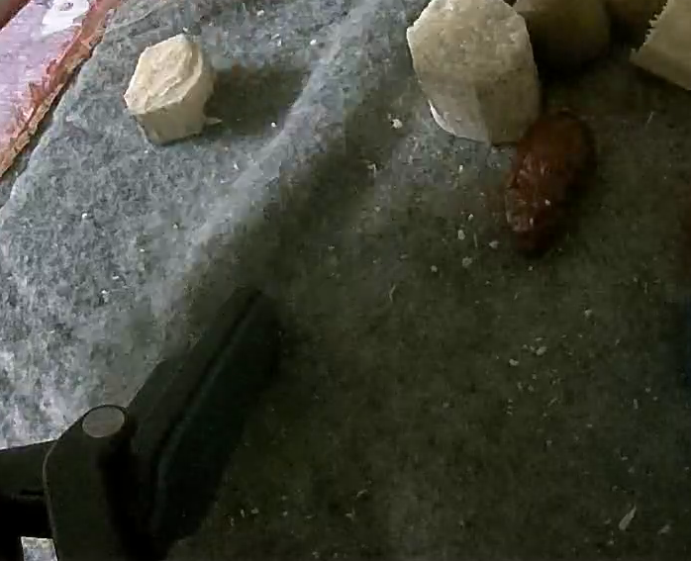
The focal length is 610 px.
How much distance separates the camera from the spot at pixel (x=506, y=312)? Tell me briefly.
Approximately 12.7 cm.
In this picture, how far from the camera is the spot at pixel (x=309, y=502)? Tell me briefly.
It's roughly 11.9 cm from the lens.
How far is the spot at pixel (x=438, y=531) to the spot at pixel (x=566, y=206)? Tell me briefly.
Straight line: 7.5 cm.
Tell me the distance from the viewpoint to the spot at pixel (x=566, y=206). Tell me briefly.
The depth is 12.7 cm.
Need the farther of the spot at pixel (x=680, y=462) and the spot at pixel (x=508, y=297) from the camera. Tell me briefly.
The more distant is the spot at pixel (x=508, y=297).
